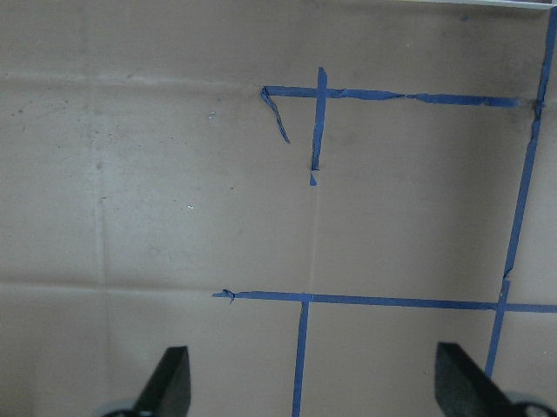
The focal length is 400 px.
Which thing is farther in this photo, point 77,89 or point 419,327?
point 419,327

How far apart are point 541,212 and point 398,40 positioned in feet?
0.843

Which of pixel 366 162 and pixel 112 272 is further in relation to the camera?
pixel 112 272

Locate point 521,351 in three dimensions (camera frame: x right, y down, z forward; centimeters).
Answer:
(30.3, 18.0, 50.5)

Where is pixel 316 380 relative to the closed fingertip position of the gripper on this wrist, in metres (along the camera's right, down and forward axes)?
(0.034, 0.161, 0.355)

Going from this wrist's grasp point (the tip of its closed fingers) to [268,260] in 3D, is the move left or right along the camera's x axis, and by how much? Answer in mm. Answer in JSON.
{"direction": "left", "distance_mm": 26}

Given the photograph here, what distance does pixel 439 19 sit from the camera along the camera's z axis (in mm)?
420

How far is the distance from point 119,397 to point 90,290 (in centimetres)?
15.1

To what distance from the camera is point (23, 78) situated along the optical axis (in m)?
0.435

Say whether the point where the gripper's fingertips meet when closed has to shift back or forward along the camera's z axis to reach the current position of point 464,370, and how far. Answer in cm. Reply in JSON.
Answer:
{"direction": "back", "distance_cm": 3.7}

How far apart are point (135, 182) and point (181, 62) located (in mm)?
143

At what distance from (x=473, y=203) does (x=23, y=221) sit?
20.53 inches

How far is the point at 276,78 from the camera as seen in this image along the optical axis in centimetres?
43.4

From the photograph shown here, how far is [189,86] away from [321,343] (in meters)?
0.342

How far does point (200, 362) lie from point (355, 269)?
228mm

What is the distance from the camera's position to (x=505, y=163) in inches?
17.84

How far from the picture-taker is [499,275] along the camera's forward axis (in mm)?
483

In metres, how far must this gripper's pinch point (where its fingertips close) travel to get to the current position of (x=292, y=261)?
0.320

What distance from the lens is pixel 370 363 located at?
1.671 ft

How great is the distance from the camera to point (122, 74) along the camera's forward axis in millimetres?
433

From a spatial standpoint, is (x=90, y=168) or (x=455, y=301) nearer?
(x=90, y=168)

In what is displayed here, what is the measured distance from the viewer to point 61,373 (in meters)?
0.516

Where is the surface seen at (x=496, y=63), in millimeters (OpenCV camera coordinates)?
(230, -154, 429)

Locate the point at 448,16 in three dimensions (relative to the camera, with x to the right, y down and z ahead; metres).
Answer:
(0.175, -0.200, 0.419)

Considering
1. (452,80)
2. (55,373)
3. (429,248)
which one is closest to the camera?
(452,80)

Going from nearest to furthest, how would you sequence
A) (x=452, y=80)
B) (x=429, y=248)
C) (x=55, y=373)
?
(x=452, y=80)
(x=429, y=248)
(x=55, y=373)

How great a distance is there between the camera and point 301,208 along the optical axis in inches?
18.33
